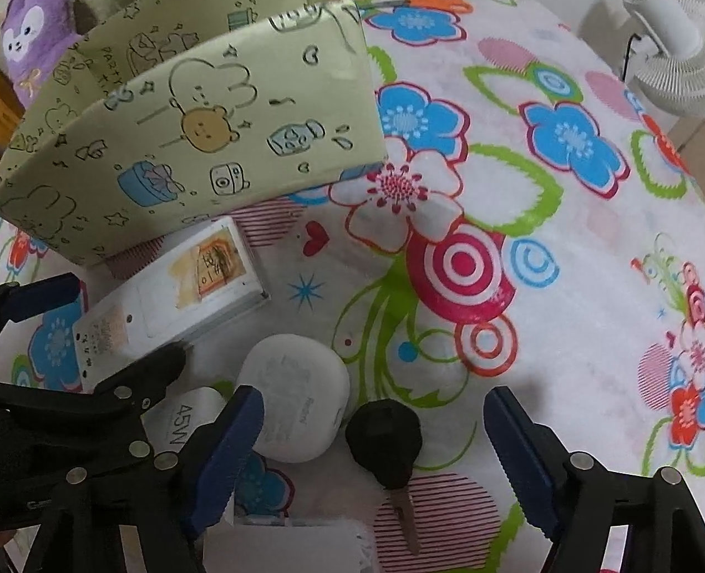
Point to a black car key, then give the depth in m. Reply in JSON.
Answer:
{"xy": [385, 440], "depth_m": 0.130}

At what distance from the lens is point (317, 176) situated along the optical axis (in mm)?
161

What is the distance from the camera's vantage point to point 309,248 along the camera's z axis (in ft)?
0.547

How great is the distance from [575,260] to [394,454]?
0.131 meters

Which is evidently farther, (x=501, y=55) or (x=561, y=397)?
(x=501, y=55)

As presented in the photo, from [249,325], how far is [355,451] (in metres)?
0.075

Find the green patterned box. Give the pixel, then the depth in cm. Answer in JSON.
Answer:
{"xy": [192, 142], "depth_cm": 11.8}

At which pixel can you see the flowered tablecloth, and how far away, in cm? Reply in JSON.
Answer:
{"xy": [569, 265], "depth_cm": 14.9}

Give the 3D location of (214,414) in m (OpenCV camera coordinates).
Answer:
(-0.056, 0.051, 0.123)

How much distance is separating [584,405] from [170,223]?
23.1cm

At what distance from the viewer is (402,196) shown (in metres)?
0.171

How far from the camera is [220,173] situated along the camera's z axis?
0.141 meters

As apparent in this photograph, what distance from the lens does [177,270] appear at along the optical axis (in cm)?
14.8

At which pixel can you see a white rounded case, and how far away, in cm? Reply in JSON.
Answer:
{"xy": [297, 397], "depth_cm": 12.7}

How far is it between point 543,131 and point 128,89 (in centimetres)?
22.3

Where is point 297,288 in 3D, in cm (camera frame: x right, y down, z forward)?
(-2.6, 0.1, 16.0)

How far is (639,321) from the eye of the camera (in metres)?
0.135

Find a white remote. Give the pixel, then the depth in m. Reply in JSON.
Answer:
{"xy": [175, 293], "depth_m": 0.145}

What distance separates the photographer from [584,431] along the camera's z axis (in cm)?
12.3

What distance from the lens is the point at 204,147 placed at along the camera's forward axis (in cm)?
12.3

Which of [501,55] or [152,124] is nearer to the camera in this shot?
[152,124]

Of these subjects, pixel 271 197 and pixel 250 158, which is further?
pixel 271 197
